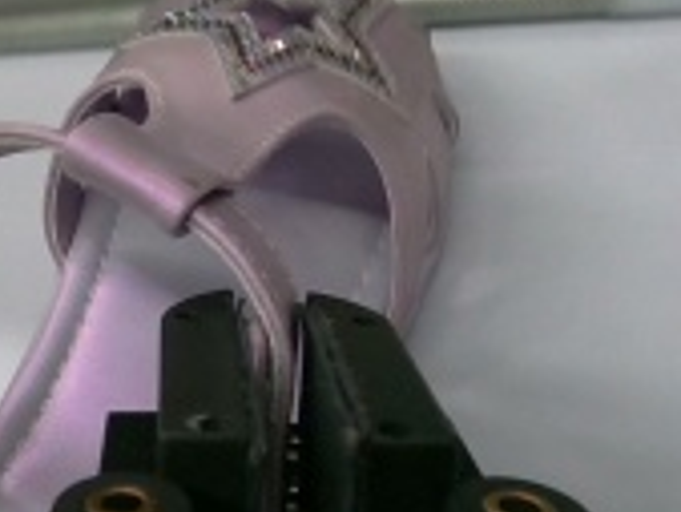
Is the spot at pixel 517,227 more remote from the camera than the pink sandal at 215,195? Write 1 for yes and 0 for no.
1
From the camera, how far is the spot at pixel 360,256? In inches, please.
Estimated at 6.3 inches.
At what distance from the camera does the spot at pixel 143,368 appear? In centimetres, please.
About 13.7 centimetres from the camera.
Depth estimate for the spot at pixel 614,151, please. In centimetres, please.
About 18.1 centimetres from the camera.
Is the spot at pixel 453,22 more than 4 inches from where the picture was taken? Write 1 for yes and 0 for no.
1
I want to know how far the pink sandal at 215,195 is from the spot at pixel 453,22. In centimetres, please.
The distance is about 13.7 centimetres.
